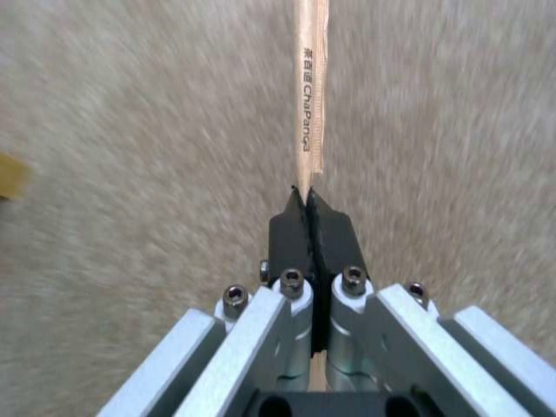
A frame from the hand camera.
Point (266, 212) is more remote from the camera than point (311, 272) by 83 mm.
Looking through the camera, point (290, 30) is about 219 mm away.
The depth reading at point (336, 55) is 200 mm.
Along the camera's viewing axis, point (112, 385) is 175 mm out.
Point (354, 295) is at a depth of 89 mm.
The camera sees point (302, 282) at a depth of 91 mm.
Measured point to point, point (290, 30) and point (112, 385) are 223 mm apart.
